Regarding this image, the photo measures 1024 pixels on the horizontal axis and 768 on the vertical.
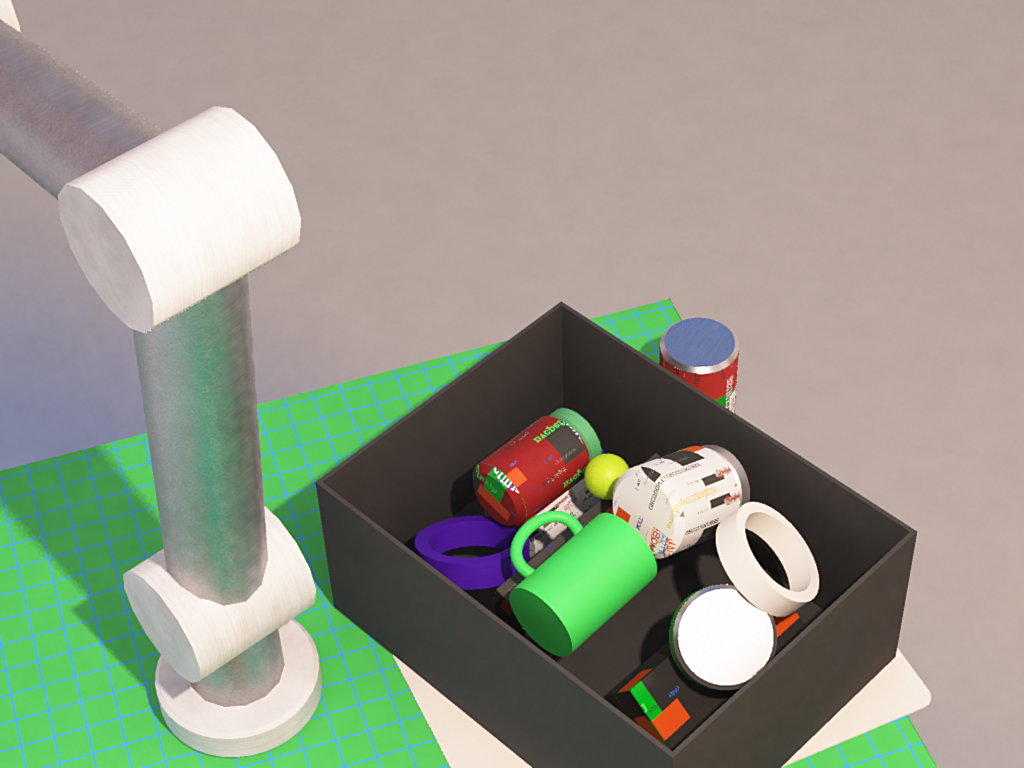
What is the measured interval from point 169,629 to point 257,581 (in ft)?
0.268

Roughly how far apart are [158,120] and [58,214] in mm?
280

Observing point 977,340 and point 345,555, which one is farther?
point 977,340

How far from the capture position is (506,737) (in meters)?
1.733

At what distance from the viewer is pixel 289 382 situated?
3135mm

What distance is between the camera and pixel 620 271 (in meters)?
3.285

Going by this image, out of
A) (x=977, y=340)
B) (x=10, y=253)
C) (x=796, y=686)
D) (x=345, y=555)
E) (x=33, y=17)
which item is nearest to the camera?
(x=796, y=686)

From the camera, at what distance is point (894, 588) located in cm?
170.4

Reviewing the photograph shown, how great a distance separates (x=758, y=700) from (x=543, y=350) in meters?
0.431

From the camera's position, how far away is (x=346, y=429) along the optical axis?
2.008 meters

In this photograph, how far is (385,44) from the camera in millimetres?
3723

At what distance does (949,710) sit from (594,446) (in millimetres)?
1069

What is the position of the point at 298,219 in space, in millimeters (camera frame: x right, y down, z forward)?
(-139, -107, 1343)

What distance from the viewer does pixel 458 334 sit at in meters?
3.197

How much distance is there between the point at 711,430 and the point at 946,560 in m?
1.153

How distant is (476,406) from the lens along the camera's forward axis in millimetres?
1852

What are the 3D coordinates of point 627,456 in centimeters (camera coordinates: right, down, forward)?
(10.8, 6.8, 193.2)

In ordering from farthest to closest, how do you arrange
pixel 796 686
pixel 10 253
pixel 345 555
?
pixel 10 253 → pixel 345 555 → pixel 796 686

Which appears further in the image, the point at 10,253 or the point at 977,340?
the point at 10,253

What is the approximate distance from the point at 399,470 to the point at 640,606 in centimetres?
24.8

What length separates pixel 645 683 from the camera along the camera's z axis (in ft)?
5.498

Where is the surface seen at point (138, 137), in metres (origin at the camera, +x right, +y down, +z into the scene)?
(-0.248, -0.163, 1.365)

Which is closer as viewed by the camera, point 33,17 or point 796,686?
point 796,686
